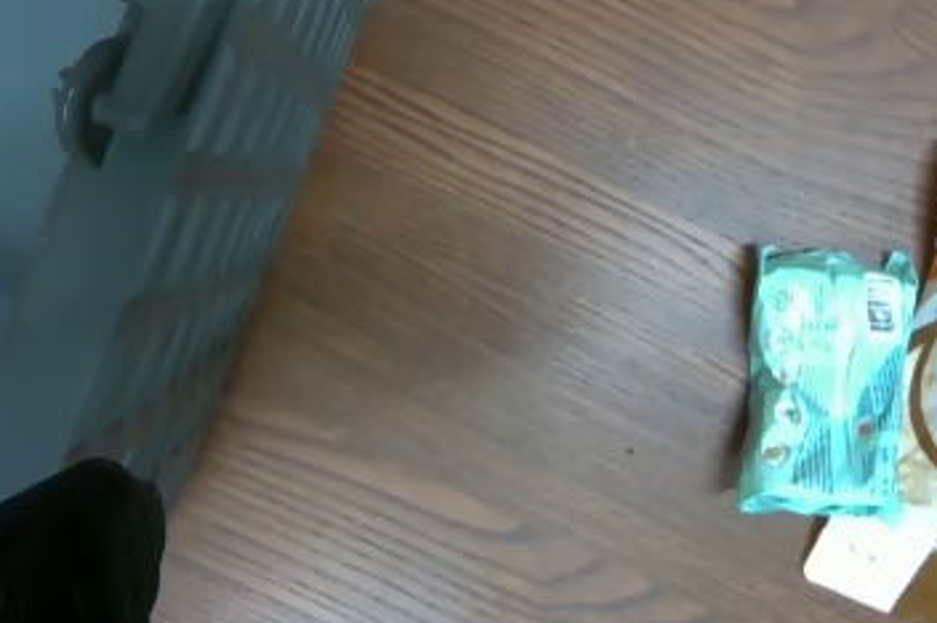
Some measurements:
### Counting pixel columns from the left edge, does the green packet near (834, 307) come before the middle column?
no

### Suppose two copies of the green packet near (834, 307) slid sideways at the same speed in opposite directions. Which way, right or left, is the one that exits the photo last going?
left

